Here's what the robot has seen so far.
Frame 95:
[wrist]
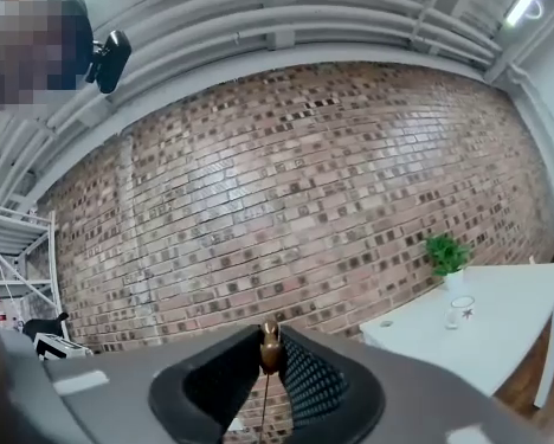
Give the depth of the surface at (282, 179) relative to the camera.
86.3 centimetres
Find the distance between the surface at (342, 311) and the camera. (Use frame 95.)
72.2 centimetres
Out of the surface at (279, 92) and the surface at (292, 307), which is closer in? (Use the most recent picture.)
the surface at (292, 307)
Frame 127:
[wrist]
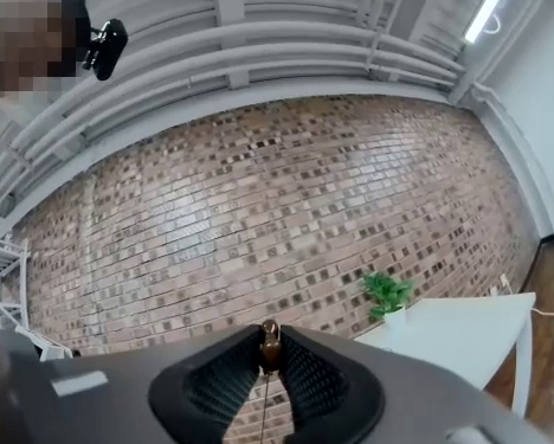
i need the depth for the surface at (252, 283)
78.0 centimetres
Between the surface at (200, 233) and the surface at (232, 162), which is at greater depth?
the surface at (232, 162)
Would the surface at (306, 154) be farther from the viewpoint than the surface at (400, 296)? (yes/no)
yes
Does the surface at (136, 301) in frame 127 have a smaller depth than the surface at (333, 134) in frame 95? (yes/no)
yes
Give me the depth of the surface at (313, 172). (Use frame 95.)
86.8 centimetres
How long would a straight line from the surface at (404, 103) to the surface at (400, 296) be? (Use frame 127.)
186.4 centimetres
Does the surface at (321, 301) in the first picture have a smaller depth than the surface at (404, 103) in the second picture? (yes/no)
yes
